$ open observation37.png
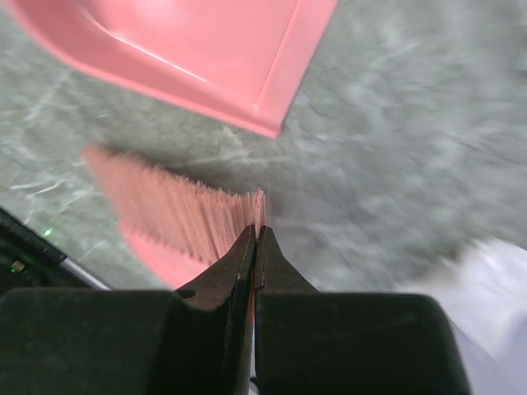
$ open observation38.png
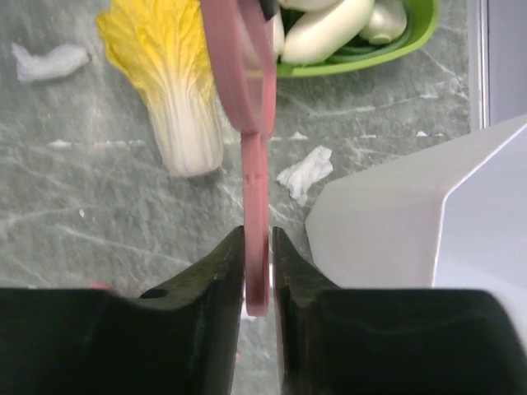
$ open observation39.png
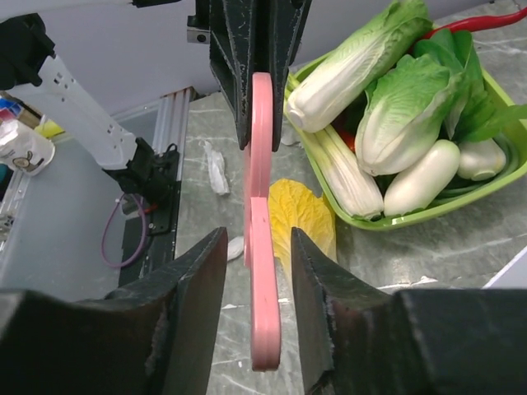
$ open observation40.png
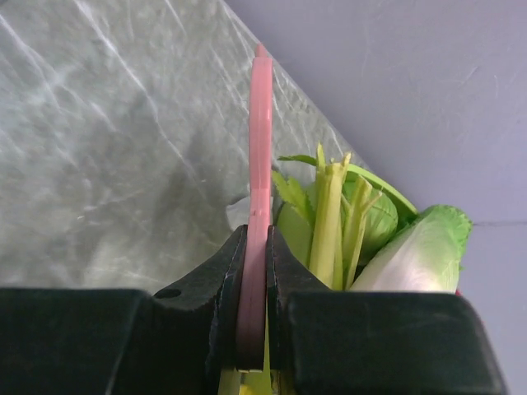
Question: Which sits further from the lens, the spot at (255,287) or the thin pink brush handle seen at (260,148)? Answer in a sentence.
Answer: The thin pink brush handle seen at (260,148) is deeper.

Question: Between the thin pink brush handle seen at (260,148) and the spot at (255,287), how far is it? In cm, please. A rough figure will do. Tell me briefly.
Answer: Straight line: 6 centimetres.

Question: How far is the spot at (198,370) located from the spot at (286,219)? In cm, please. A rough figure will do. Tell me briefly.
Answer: Around 28 centimetres.

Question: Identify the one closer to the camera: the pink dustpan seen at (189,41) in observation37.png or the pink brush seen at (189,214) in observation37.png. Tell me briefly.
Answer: Closer: the pink dustpan

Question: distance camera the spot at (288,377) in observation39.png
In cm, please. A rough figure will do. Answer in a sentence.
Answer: The spot at (288,377) in observation39.png sits about 45 centimetres away.

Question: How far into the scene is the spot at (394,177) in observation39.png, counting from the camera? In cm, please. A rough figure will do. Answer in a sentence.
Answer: The spot at (394,177) in observation39.png sits about 46 centimetres away.

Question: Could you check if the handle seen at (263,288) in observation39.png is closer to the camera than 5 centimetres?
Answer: No.

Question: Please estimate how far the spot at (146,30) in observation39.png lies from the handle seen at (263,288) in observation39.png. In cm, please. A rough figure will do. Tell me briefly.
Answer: Estimated: 74 centimetres.

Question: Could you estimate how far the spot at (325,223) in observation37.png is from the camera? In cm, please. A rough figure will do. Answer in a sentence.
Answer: I'd say 21 centimetres.

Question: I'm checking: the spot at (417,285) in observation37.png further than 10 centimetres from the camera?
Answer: Yes.

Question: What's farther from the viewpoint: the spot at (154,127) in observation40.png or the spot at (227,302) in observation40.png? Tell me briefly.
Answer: Looks like the spot at (154,127) in observation40.png.

